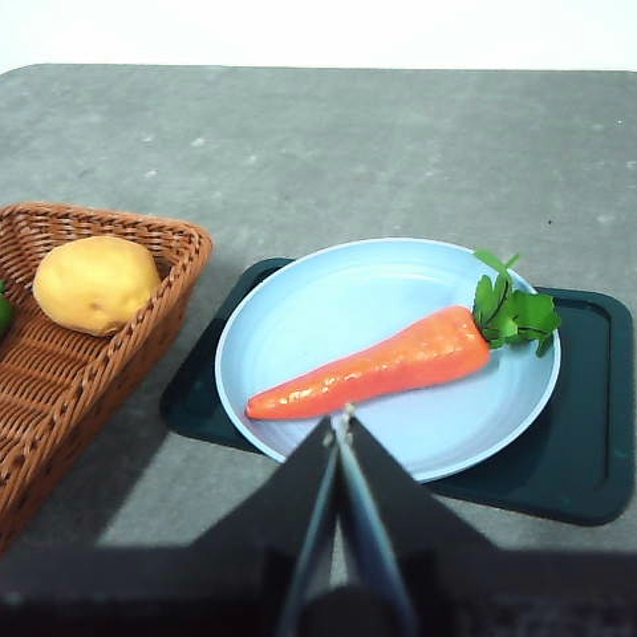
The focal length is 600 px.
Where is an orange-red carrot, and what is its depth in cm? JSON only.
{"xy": [441, 348], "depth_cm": 32.7}
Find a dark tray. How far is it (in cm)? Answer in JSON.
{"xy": [568, 471], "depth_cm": 30.3}
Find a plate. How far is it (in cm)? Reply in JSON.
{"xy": [349, 295], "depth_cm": 40.9}
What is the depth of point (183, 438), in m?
0.354
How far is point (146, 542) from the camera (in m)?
0.308
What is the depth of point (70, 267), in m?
0.372
